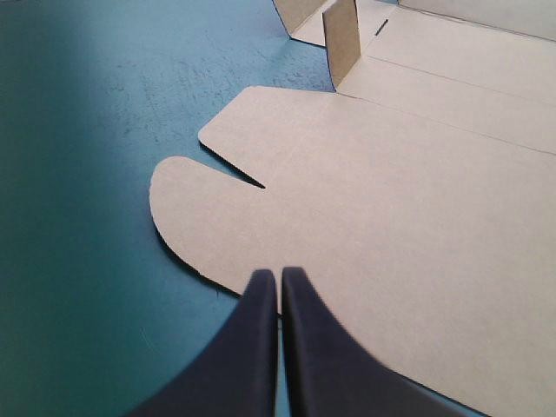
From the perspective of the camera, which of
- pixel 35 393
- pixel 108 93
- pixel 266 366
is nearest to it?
pixel 266 366

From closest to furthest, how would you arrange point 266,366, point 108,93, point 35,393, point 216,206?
point 266,366, point 35,393, point 216,206, point 108,93

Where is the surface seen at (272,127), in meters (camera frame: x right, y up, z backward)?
(-0.002, 0.063, -0.453)

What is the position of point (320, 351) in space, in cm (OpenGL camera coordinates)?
(0.8, -2.9, -7.6)

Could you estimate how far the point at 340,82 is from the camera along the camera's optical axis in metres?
0.52

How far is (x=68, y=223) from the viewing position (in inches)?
13.94

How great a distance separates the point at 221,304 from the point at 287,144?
0.19 metres

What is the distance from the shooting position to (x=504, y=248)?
0.35 meters

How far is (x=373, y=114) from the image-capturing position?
474 millimetres

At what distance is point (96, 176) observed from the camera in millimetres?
393

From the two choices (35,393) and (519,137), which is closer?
(35,393)

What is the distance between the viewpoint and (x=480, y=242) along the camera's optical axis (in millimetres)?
353

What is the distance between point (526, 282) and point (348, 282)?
0.13 m

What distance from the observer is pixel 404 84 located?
1.697 ft

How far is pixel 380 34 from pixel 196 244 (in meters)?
0.43

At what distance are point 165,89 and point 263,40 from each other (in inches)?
6.63

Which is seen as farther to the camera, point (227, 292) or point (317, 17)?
point (317, 17)

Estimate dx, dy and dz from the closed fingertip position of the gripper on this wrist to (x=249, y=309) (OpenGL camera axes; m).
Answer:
(-0.007, 0.005, 0.028)

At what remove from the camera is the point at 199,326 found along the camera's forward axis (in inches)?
11.60

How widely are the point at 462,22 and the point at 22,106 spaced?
59.6cm

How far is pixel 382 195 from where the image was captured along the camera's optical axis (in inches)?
15.25

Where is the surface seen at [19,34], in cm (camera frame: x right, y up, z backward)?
(-33.9, 20.3, -57.7)

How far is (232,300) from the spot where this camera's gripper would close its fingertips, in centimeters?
19.8

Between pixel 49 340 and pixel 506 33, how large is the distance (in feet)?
2.18

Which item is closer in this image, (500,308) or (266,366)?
(266,366)

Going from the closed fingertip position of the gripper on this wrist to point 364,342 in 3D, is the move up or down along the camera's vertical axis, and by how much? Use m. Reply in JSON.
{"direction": "down", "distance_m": 0.073}

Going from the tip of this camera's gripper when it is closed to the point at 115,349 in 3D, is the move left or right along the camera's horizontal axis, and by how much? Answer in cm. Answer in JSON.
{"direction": "left", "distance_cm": 10.5}
